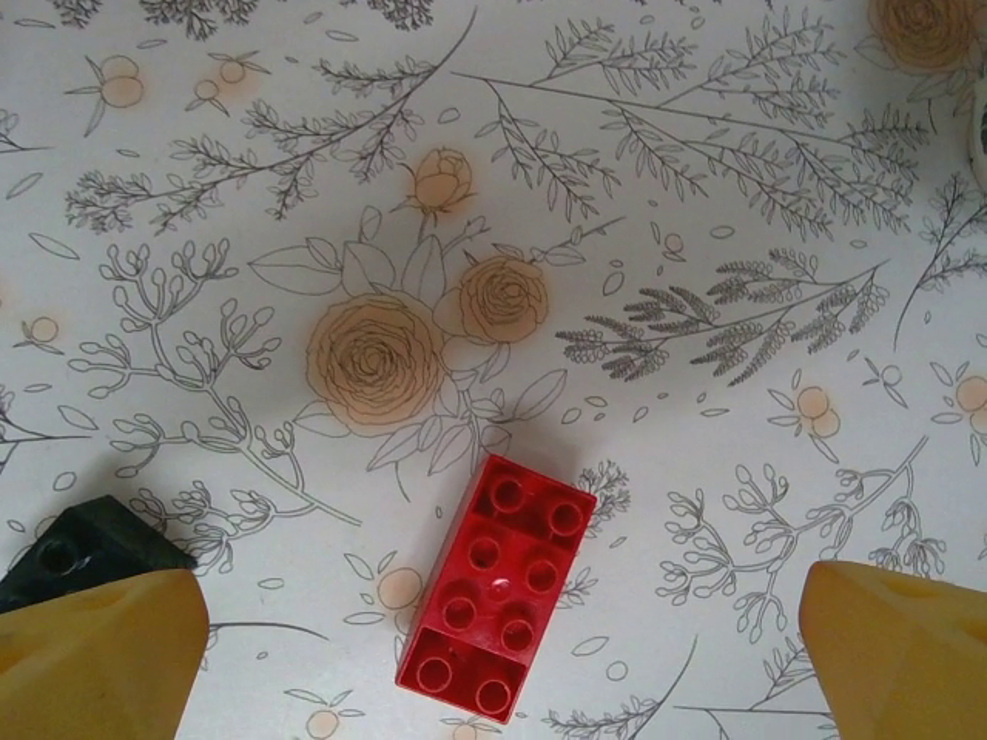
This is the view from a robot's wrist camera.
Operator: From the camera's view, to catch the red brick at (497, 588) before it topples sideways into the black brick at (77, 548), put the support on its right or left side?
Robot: left
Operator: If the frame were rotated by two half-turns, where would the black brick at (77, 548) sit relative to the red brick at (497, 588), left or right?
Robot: left
